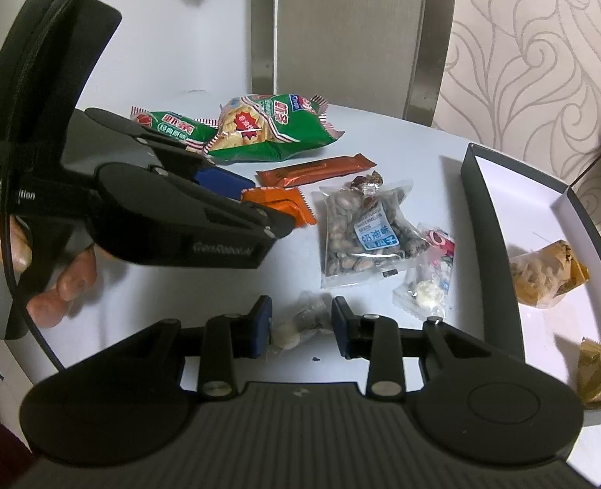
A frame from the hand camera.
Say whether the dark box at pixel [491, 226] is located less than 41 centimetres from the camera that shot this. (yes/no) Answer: yes
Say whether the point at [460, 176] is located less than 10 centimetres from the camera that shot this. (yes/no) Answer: no
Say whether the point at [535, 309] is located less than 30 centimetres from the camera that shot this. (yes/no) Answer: yes
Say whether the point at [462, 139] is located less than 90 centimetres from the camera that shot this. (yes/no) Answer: yes
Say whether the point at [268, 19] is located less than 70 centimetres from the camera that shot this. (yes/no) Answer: yes
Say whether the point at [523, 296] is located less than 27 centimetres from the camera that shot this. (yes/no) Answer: yes
